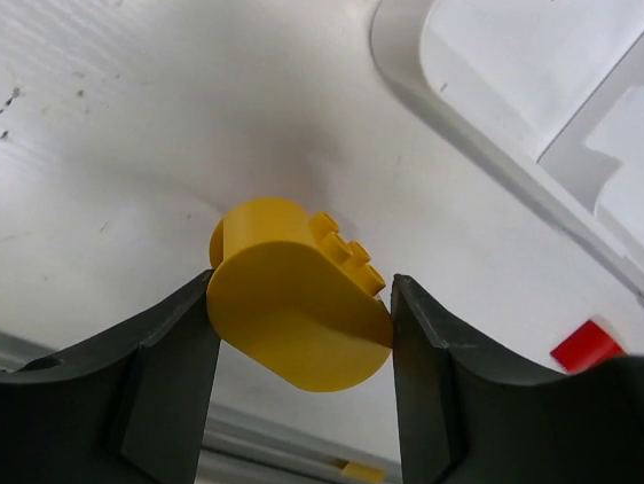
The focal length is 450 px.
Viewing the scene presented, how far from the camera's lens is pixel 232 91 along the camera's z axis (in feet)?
0.514

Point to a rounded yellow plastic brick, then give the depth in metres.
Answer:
(287,299), 0.124 metres

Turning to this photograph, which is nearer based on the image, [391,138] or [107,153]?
[107,153]

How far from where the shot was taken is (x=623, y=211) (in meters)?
0.228

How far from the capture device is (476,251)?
217 mm

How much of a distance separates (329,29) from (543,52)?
90 millimetres

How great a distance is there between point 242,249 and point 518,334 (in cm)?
19.4

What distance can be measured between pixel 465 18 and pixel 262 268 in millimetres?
123

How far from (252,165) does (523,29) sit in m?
0.118

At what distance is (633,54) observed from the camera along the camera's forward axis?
7.32 inches

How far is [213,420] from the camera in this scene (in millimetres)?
222

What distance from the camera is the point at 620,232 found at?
23.3 centimetres

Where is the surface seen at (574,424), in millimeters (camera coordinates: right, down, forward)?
(24, 17, 43)

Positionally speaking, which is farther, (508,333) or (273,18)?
(508,333)

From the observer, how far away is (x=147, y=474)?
84 mm

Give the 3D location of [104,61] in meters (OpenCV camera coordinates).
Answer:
(-0.070, -0.058, 0.142)

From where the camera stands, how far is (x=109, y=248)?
0.170m

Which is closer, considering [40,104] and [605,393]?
[605,393]
